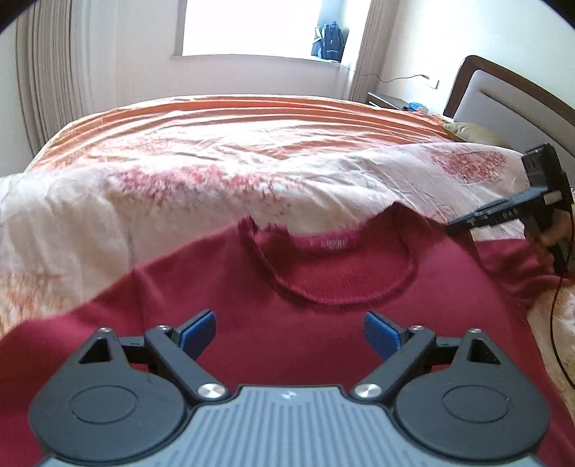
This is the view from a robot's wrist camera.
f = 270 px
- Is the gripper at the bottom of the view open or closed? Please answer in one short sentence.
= It is open.
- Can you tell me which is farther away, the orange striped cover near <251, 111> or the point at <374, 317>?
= orange striped cover near <251, 111>
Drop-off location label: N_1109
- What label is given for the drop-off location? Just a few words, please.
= N_1109
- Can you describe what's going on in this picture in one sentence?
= A dark red garment is spread out on a bed with a white pom-pom-trimmed blanket and an orange striped cover, with a black gripper in the foreground and another one at the right.
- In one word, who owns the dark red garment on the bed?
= Unknown
